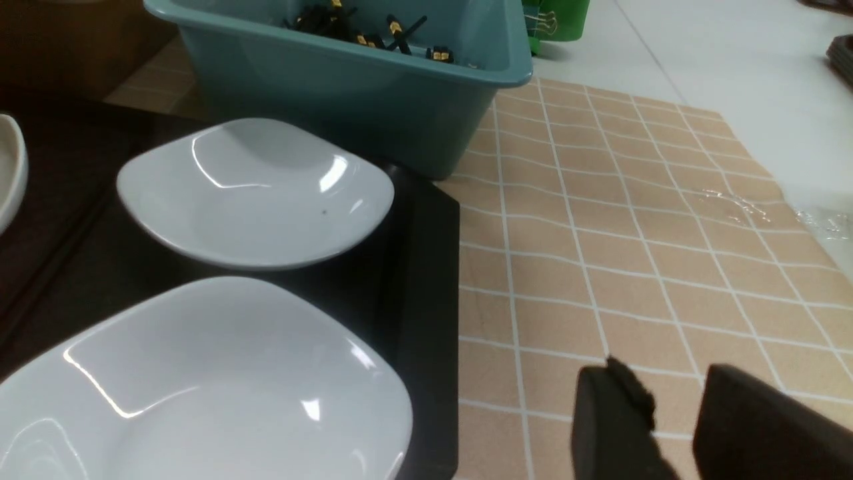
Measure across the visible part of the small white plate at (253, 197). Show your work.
Physical span ≈ 13.7 cm
Opposite edges: (119, 194), (393, 194)
Span in pixels = 393 − 119 = 274 px
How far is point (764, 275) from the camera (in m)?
0.415
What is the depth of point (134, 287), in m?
0.291
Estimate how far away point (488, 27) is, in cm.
49.7
